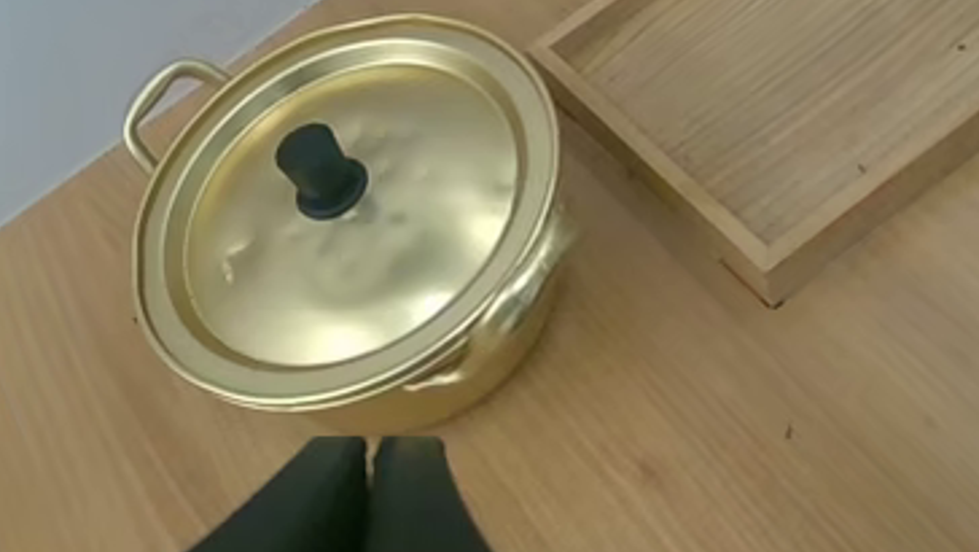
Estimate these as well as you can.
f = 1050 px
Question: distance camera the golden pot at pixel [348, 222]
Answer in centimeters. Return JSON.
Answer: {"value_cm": 37}

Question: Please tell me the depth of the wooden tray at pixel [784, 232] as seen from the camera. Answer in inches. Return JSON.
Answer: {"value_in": 15}

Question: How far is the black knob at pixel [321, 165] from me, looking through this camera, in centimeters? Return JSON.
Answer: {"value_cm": 36}

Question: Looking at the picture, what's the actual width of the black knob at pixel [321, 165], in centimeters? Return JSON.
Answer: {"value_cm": 3}

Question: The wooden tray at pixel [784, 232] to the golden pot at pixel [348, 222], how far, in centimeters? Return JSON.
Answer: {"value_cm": 16}

